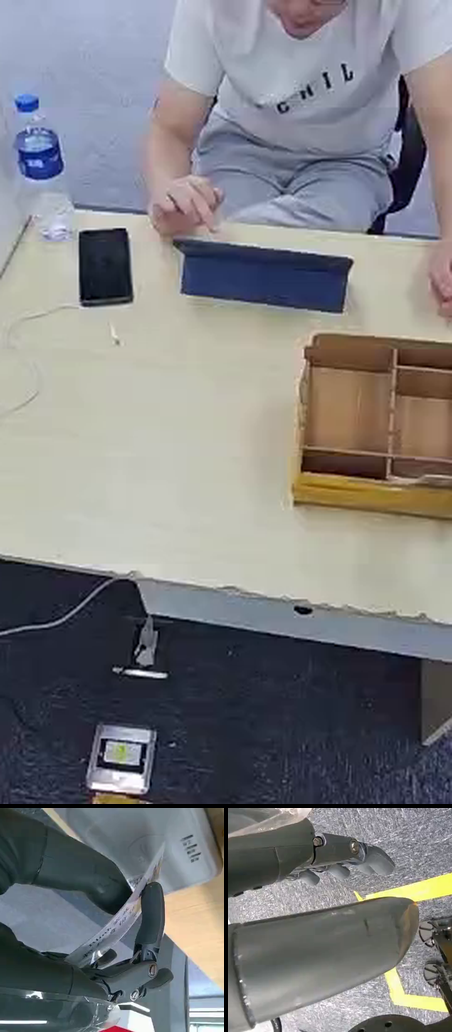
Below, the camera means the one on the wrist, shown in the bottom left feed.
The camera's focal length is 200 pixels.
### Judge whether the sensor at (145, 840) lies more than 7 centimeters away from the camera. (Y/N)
Y

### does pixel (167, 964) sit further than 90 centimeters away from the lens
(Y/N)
Y

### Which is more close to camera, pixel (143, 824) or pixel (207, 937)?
pixel (143, 824)

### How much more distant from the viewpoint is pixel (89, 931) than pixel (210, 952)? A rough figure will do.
168 centimeters

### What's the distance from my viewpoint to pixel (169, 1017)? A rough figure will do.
108 centimeters

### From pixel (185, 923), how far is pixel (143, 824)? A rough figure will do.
16 centimeters

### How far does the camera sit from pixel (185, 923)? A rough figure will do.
26 centimeters

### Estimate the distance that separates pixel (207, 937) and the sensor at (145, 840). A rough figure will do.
20 centimeters

